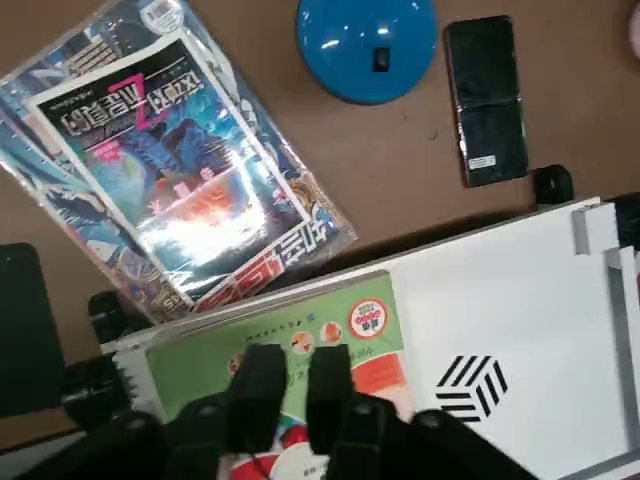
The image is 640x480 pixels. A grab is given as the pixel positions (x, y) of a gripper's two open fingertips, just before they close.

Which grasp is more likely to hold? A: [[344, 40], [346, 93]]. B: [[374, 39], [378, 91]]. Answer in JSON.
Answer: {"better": "B", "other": "misses"}

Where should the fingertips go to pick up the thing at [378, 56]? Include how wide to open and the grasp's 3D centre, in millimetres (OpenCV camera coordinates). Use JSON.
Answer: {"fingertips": [[357, 65], [394, 65]], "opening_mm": 37, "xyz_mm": [51, -172, 371]}

